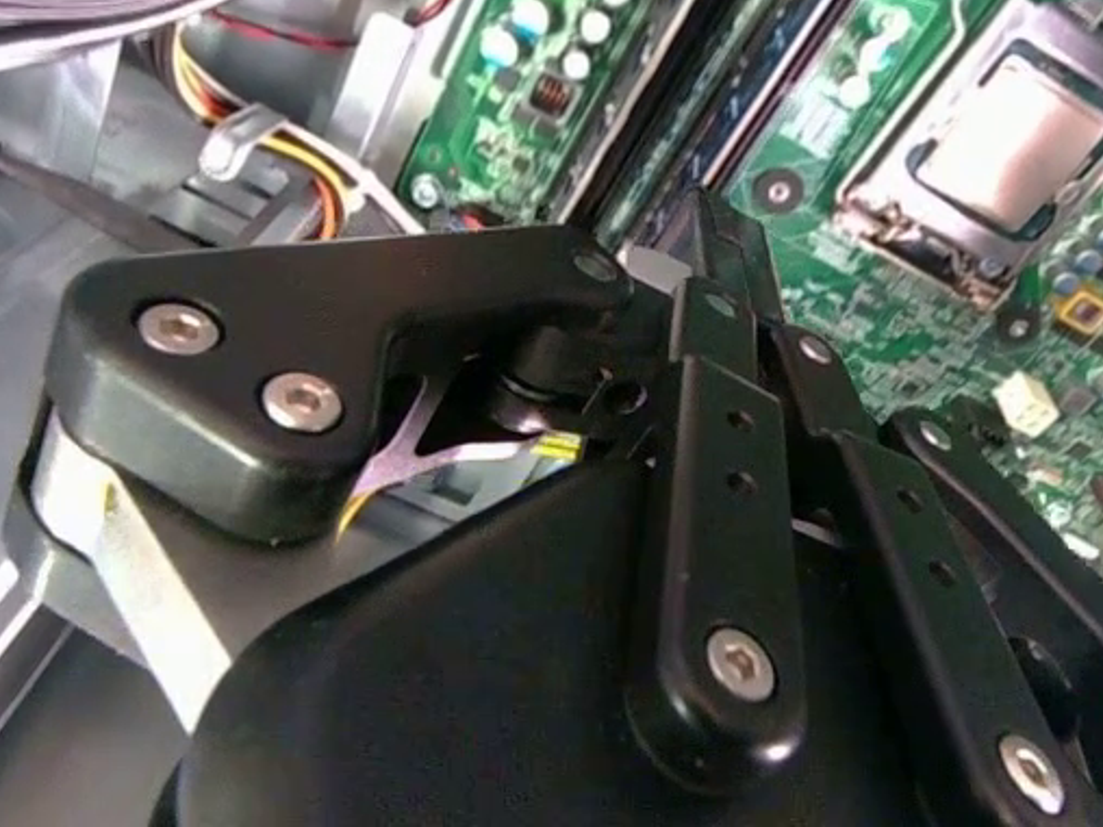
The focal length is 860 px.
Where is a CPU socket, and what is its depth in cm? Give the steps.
Position in the image: (982, 170)
Edge pixels: (901, 264), (1102, 30)
Apparent size = sqrt((1102 - 901)**2 + (264 - 30)**2) = 308 px
True size ~ 6.7 cm
Distance = focal length * true size / apparent size = 860 * 6.7 / 308 = 18.7 cm
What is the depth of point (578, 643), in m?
0.069
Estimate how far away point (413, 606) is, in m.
0.065
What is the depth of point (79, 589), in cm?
8.2
